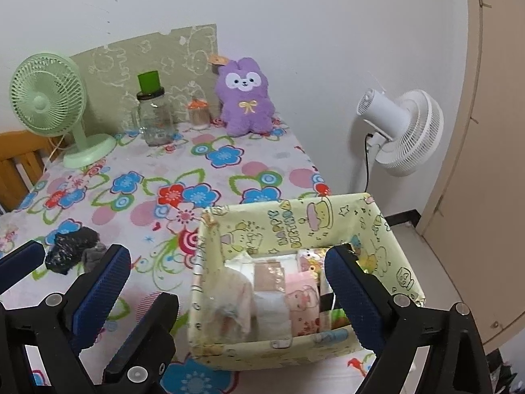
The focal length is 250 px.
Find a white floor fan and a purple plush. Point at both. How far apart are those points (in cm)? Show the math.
White floor fan: pixel (409, 124), depth ≈ 55.8 cm
Purple plush: pixel (241, 86), depth ≈ 58.5 cm
Difference in the image plane ≈ 49.1 cm
Depth difference = 58.5 - 55.8 = 2.7 cm
Total distance = √(difference in the image plane² + depth difference²) = √(49.1² + 2.7²) = 49.2 cm
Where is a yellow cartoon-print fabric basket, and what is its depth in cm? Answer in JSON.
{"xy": [279, 226], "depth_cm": 26.8}
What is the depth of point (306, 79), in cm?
68.5
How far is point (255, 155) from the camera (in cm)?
53.2
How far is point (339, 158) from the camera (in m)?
0.858
